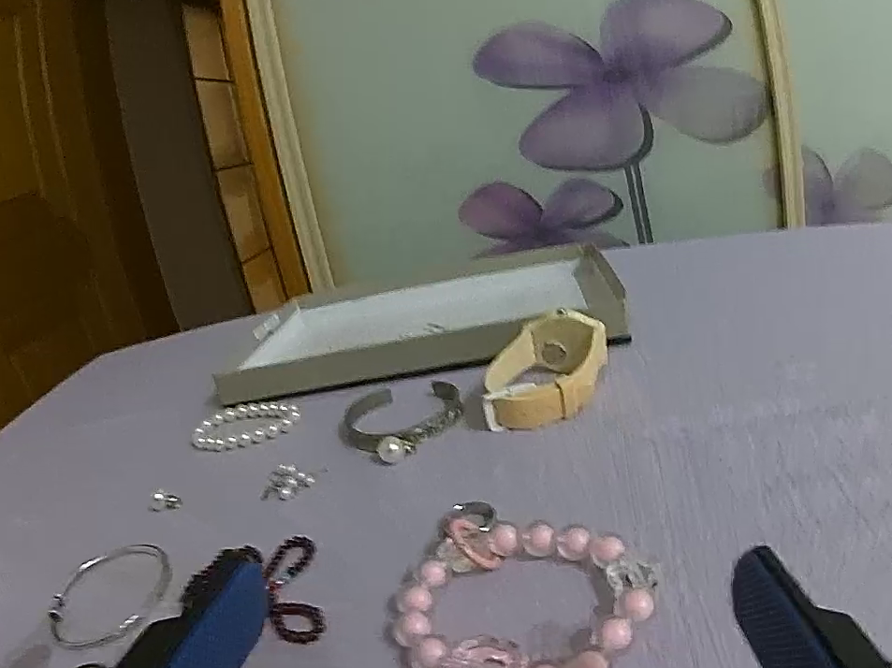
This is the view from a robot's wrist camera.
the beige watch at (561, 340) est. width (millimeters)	60
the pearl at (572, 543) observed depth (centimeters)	20
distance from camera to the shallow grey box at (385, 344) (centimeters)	36
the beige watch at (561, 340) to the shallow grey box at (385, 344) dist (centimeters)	11
